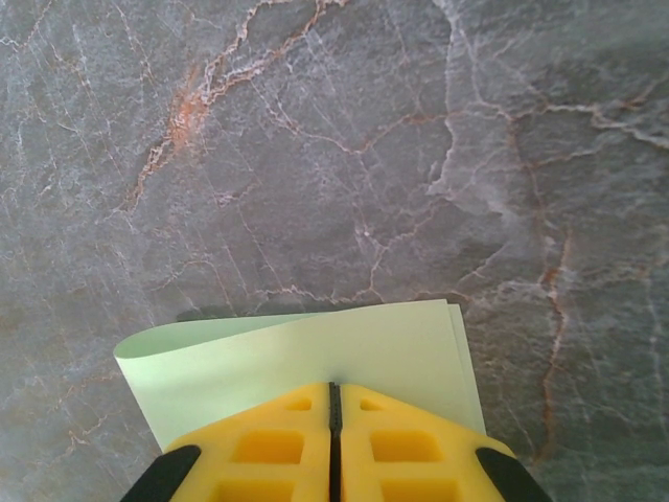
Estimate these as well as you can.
How far away does the surface at (210, 82) sit from the point where this was shot in cm? Answer in a sentence.
That's 9 centimeters.

how far the surface at (401, 333) from the surface at (601, 348)
Give it in cm. Tell me briefly.
3 centimeters

How far does the camera sit from the surface at (359, 17) in cm? Tell me briefly.
7 centimeters or so.

Could you estimate how far the surface at (277, 43) is from the camera in cm? Tell me briefly.
Roughly 8 centimeters.

What depth does the camera see the surface at (401, 333) at in cm? Answer in a sentence.
Its depth is about 8 centimeters.

Tell me which of the surface at (601, 348) and the surface at (31, 98) is more distant from the lens. Answer in a sentence.
I'd go with the surface at (31, 98).

